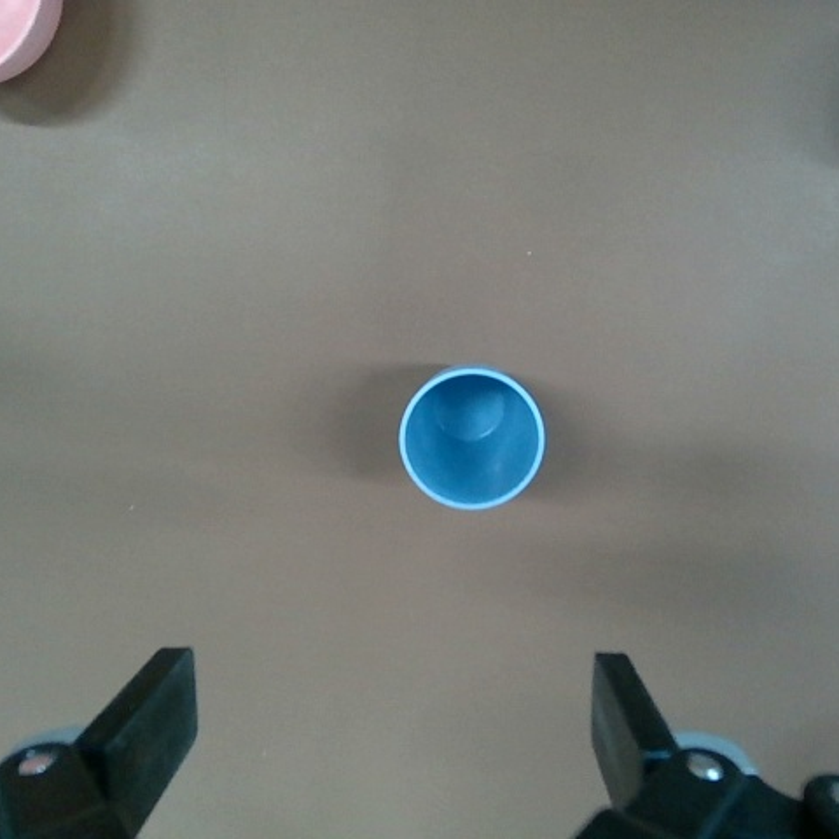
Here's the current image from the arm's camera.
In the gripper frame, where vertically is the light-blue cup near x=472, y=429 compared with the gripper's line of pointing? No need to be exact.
In the gripper's frame, the light-blue cup near x=472, y=429 sits relative to its pointing line, up or down, at 2 cm up.
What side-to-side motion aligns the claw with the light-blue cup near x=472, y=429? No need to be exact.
The left/right gap between the gripper fingers and the light-blue cup near x=472, y=429 measures 3 cm right.
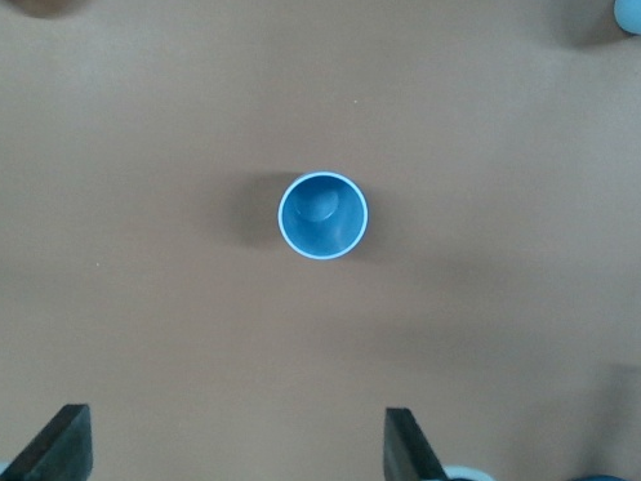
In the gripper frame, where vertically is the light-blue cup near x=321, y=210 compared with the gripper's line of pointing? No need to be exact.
In the gripper's frame, the light-blue cup near x=321, y=210 sits relative to its pointing line, up or down, at 4 cm up.
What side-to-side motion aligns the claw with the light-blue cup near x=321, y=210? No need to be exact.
The left/right gap between the gripper fingers and the light-blue cup near x=321, y=210 measures 6 cm right.
